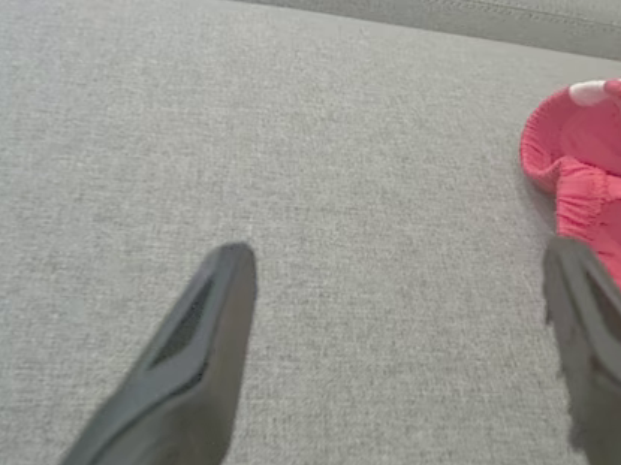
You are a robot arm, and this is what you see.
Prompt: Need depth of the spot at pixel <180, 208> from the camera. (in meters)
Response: 0.26 meters.

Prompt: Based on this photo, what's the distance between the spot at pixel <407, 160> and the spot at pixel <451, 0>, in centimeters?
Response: 35 centimeters.

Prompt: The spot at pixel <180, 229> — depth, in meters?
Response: 0.25 meters.

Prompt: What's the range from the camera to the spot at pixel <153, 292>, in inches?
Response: 9 inches.

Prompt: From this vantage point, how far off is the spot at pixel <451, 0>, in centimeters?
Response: 59 centimeters.

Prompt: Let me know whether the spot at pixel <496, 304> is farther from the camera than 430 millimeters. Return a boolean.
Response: False

